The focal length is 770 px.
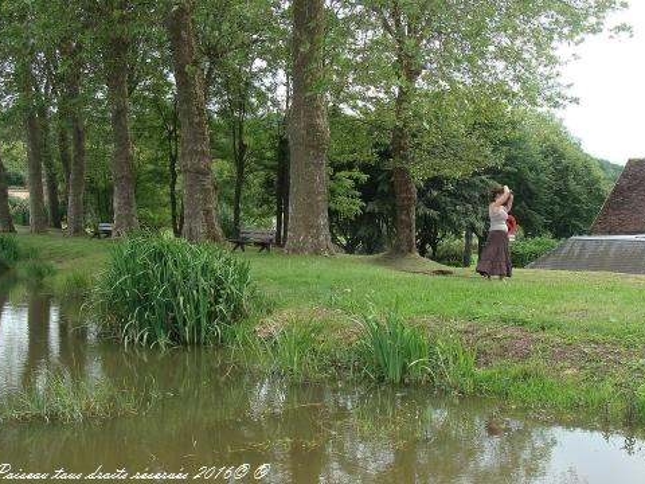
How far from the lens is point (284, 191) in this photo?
31427 millimetres

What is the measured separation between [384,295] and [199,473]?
20.5 feet

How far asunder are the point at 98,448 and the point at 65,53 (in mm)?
21299

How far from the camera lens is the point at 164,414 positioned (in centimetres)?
743

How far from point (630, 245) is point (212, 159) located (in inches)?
691

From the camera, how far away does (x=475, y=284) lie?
12841mm

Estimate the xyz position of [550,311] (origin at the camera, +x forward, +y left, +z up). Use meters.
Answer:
(9.87, -2.95, -0.90)

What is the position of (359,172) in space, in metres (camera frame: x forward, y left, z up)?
(32.09, -1.55, 2.89)

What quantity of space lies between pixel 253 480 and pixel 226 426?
4.70ft

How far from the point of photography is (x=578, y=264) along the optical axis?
31.8 metres

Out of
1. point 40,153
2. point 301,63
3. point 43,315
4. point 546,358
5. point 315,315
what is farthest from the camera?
point 40,153

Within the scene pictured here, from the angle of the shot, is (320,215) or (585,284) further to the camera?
(320,215)

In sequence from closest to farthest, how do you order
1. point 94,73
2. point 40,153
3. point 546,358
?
point 546,358, point 94,73, point 40,153

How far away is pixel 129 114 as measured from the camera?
26.1m

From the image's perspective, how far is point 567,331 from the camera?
8.90 metres

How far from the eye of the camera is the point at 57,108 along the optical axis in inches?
1103

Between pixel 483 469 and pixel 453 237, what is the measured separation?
35.4 m

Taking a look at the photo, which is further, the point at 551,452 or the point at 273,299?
the point at 273,299

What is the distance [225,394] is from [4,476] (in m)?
2.84

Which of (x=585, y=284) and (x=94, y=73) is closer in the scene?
(x=585, y=284)

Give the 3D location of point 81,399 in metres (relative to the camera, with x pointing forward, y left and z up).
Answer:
(7.34, 2.27, -1.49)

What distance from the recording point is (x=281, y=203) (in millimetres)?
30648

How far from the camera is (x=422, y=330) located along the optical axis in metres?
9.05
